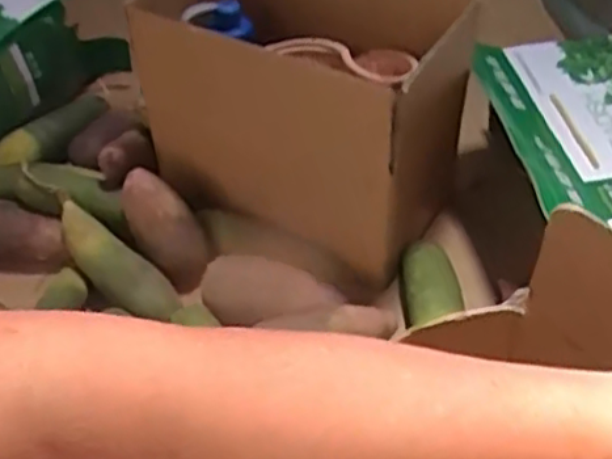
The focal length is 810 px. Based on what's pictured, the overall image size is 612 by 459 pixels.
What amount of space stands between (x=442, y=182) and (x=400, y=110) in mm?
264

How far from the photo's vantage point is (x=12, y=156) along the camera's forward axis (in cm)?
103.3

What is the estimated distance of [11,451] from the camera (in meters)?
0.203

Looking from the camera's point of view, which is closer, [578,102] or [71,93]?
[578,102]

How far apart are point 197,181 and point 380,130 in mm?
268

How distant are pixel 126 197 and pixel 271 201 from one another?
0.559 ft

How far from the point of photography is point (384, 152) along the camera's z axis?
833 millimetres

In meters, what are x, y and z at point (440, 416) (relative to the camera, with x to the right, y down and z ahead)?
(0.041, 0.056, 0.245)

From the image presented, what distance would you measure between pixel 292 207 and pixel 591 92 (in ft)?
1.267

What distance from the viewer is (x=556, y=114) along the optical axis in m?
0.935

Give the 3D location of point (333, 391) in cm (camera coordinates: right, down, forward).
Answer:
(0.8, 4.7, 23.5)

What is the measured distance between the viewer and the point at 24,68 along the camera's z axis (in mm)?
1066

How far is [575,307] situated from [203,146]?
58.4 centimetres

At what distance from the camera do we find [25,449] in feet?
0.674

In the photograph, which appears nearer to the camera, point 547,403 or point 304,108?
point 547,403

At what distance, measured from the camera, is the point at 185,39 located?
2.757 ft

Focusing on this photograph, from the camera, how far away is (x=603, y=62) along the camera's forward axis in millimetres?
1007

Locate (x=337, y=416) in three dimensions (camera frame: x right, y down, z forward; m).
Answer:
(0.009, 0.053, 0.232)

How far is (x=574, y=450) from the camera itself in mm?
253

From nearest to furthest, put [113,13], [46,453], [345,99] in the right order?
1. [46,453]
2. [345,99]
3. [113,13]

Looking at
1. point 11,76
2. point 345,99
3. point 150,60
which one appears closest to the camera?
point 345,99

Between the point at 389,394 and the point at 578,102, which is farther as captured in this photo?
the point at 578,102
